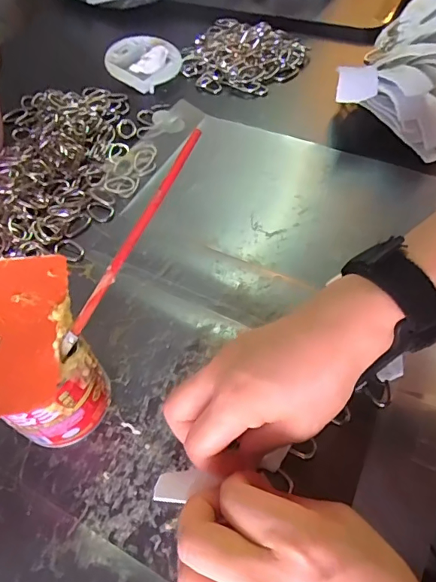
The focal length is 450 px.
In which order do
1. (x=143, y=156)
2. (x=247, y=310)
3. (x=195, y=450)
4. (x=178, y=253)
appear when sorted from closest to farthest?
(x=195, y=450), (x=247, y=310), (x=178, y=253), (x=143, y=156)

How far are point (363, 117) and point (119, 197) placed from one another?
0.881ft

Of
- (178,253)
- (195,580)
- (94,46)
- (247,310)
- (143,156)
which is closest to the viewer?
(195,580)

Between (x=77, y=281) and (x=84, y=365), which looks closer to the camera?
(x=84, y=365)

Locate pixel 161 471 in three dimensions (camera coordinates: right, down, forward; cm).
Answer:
(-3.5, 11.3, 28.4)

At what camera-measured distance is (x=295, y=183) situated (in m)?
0.42

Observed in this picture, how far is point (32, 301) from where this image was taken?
0.28m

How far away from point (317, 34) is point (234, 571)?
601 millimetres

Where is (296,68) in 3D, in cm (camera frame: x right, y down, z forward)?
(9.4, -26.6, 53.9)

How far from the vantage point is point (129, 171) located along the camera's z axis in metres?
0.44

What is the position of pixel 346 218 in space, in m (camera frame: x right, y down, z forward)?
(0.114, -0.064, 0.399)

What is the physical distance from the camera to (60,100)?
20.03 inches

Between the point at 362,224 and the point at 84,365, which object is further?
the point at 362,224

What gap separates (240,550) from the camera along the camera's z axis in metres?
0.21

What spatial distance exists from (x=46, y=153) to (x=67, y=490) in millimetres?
309

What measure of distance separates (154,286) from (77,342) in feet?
0.38

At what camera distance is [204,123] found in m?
0.49

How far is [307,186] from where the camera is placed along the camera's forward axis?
0.42m

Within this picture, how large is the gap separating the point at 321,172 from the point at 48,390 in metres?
0.31

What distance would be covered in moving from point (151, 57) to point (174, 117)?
0.10 m

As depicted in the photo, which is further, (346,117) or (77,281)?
(346,117)

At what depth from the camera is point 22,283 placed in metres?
0.28

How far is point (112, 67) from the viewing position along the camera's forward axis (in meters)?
0.52
